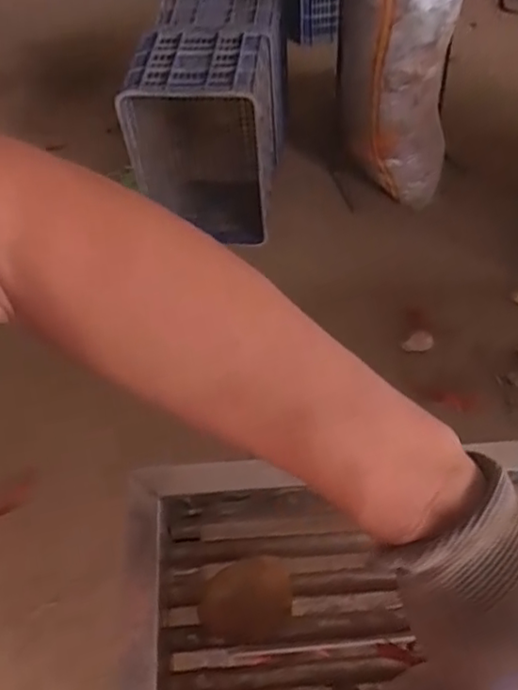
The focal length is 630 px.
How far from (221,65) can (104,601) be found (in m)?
1.282

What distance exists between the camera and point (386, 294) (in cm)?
171.6

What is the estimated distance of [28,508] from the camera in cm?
139.8

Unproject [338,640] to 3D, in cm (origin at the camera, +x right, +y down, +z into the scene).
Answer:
(5.9, 21.9, 47.1)

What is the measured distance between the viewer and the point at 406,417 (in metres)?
0.276

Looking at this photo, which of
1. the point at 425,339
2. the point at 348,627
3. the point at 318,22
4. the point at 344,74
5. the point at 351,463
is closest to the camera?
the point at 351,463

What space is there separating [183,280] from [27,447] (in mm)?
1255

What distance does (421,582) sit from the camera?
260 millimetres

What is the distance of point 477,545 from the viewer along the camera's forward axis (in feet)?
0.822

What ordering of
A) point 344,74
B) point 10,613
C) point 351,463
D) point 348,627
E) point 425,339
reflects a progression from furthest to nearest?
1. point 344,74
2. point 425,339
3. point 10,613
4. point 348,627
5. point 351,463

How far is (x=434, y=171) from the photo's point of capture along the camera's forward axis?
6.198 ft

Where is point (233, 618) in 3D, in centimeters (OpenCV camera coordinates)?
(-1.9, 19.6, 45.6)

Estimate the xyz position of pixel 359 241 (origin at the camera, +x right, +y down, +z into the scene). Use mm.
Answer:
(296, -306, 1851)

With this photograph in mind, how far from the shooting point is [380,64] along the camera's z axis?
5.393 ft

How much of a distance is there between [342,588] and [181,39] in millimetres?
1593

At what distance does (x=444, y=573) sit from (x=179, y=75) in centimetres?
152.4

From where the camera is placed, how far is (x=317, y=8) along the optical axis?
248.7 centimetres

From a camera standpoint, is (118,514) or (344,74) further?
(344,74)

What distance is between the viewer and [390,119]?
5.750 ft

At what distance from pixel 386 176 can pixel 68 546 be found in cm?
130.8

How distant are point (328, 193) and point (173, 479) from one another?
162.3 centimetres

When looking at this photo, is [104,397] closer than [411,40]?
Yes

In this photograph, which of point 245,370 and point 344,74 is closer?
point 245,370
